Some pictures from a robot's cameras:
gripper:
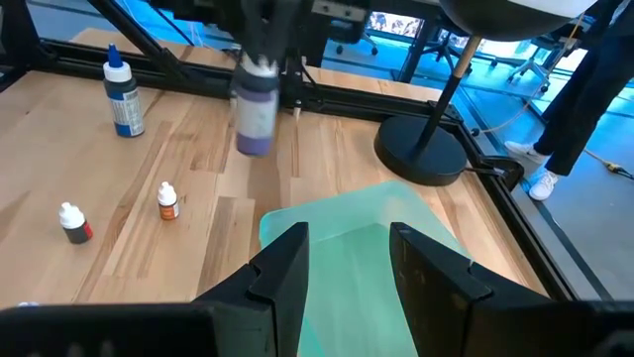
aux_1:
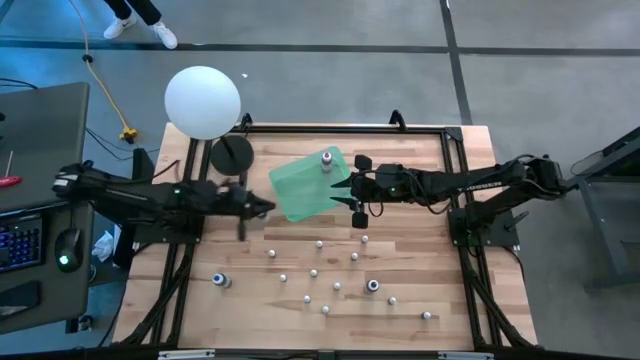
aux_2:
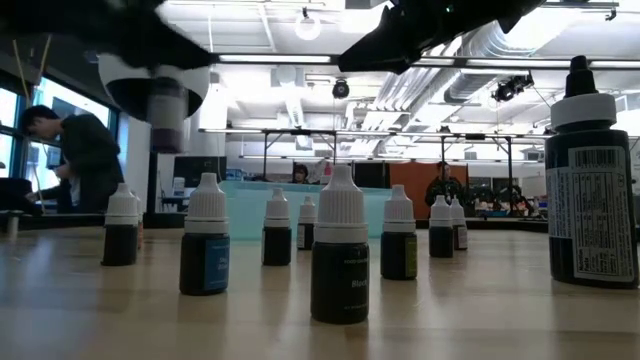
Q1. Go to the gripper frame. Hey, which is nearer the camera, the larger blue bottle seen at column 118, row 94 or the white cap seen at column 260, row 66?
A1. the white cap

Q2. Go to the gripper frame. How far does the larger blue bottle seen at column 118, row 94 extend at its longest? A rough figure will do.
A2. approximately 115 millimetres

